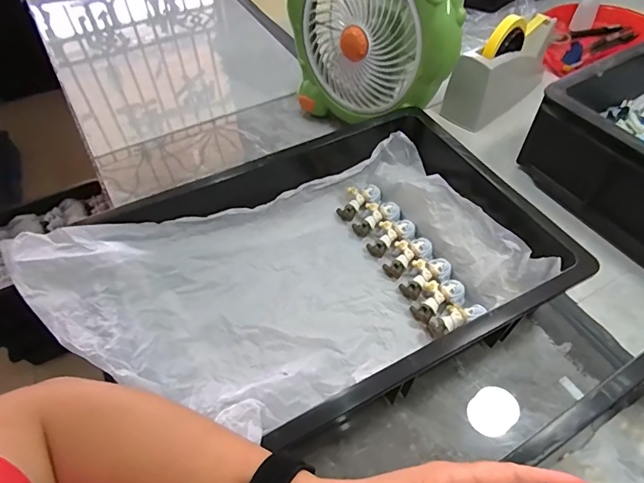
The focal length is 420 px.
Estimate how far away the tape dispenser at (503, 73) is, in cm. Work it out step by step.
Opposite edges: (442, 118), (554, 20)
Physical span: about 24.1 cm
Apparent span = sqrt((554 - 442)^2 + (118 - 20)^2) = 149 px
Depth = focal length * physical span / apparent span = 420 * 24.1 / 149 = 67.9 cm
